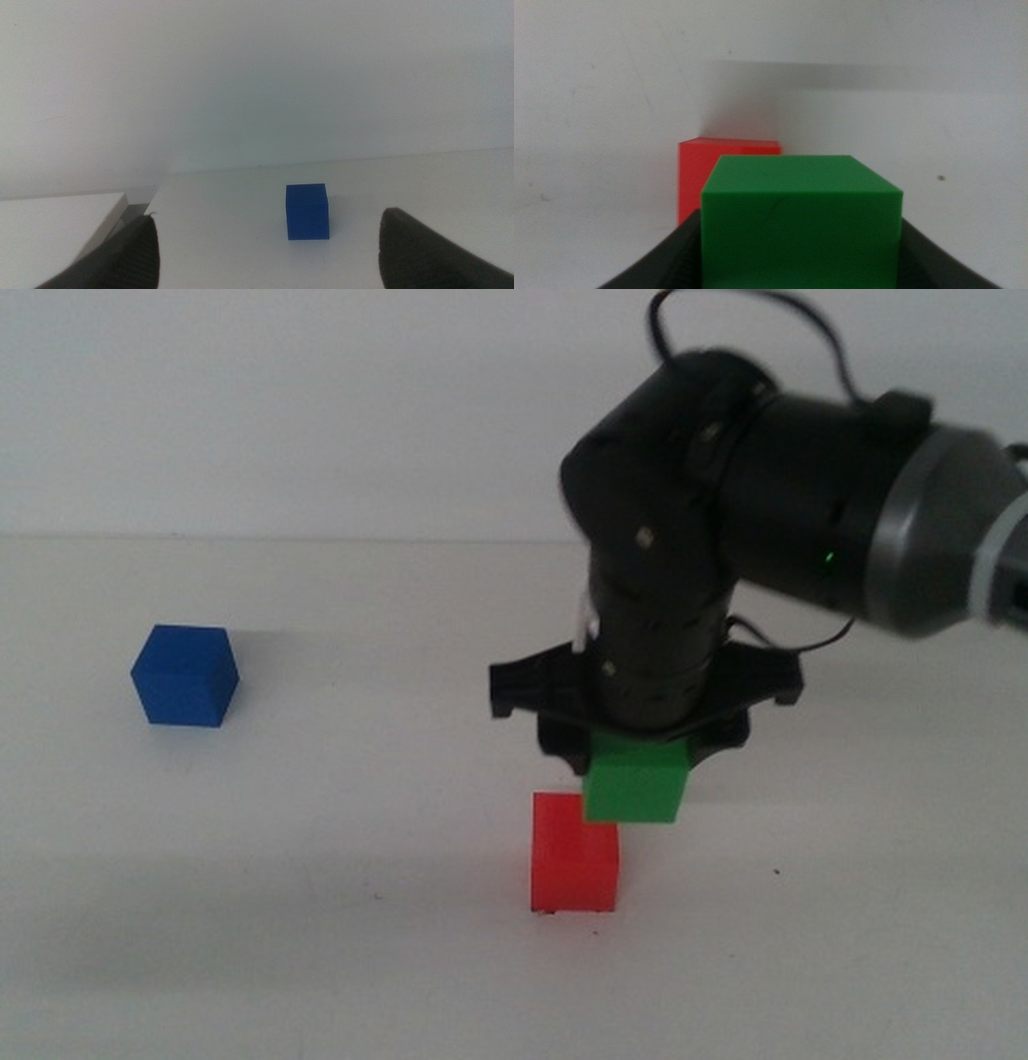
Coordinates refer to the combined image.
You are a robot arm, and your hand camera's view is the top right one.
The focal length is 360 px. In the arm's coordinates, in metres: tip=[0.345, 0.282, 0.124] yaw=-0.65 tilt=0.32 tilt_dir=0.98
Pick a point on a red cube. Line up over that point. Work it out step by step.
Red cube: pixel (693, 175)
Going straight down, the gripper lands at: (791, 240)
Offset right in the picture ≈ -0.050 m
Offset up in the picture ≈ 0.012 m
Picture right, in the arm's axes = (cos(yaw), sin(yaw)) = (cos(-0.65), sin(-0.65)) = (0.796, -0.605)
Picture up, in the arm's axes = (-sin(yaw), cos(yaw)) = (0.605, 0.796)
Move = offset right · picture right + offset up · picture up = -0.050 · (0.796, -0.605) + 0.012 · (0.605, 0.796) = (-0.033, 0.040) m
New position = tip + move = (0.345, 0.282) + (-0.033, 0.040) = (0.312, 0.322) m
Distance to move = √((-0.033)² + 0.040²) = 0.052 m
Lined up before moving (within 0.02 m)? 0.052 ≥ 0.02, so no
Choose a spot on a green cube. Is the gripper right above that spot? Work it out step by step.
Green cube: pixel (800, 218)
Going straight down, the gripper lands at: (791, 240)
Offset right in the picture ≈ 0.002 m
Offset up in the picture ≈ 0.013 m
Picture right, in the arm's axes = (cos(yaw), sin(yaw)) = (cos(-0.65), sin(-0.65)) = (0.796, -0.605)
Picture up, in the arm's axes = (-sin(yaw), cos(yaw)) = (0.605, 0.796)
Move = offset right · picture right + offset up · picture up = 0.002 · (0.796, -0.605) + 0.013 · (0.605, 0.796) = (0.009, 0.009) m
New position = tip + move = (0.345, 0.282) + (0.009, 0.009) = (0.354, 0.291) m
Distance to move = √(0.009² + 0.009²) = 0.013 m
Lined up (within 0.02 m)? 0.013 < 0.02, so yes
